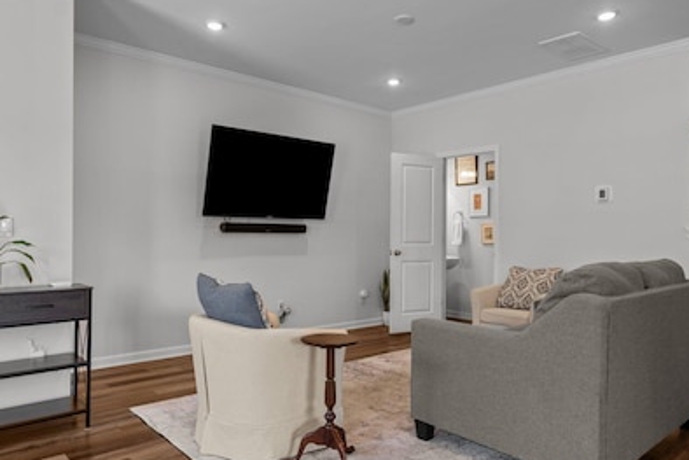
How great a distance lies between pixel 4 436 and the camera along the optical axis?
9.36 feet

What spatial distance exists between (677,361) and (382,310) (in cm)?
407

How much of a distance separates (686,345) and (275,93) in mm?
4323

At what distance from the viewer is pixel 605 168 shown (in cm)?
476

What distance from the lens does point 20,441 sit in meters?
2.78

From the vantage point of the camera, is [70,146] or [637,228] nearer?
[70,146]

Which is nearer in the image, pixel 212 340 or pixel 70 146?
pixel 212 340

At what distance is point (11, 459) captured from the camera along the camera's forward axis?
8.43 ft

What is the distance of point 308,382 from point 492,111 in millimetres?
4043

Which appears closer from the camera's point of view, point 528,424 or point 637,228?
point 528,424

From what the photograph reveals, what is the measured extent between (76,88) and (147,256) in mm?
1521

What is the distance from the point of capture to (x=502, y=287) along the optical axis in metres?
5.06

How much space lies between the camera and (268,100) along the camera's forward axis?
5.49 metres

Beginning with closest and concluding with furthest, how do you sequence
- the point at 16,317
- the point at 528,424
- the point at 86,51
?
1. the point at 528,424
2. the point at 16,317
3. the point at 86,51

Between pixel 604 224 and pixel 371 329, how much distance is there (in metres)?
2.78

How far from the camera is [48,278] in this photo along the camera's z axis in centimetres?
311

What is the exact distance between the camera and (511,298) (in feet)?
16.0

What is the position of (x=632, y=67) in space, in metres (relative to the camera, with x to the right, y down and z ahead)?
(2.53, -1.43, 4.58)

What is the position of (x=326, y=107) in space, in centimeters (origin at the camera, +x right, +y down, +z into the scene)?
(-22, -142, 600)

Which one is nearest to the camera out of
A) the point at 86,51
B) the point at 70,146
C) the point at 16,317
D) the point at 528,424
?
the point at 528,424

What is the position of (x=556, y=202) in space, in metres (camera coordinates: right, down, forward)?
(2.09, -0.27, 5.09)

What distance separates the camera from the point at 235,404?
2.58 metres

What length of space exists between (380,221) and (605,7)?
352 centimetres
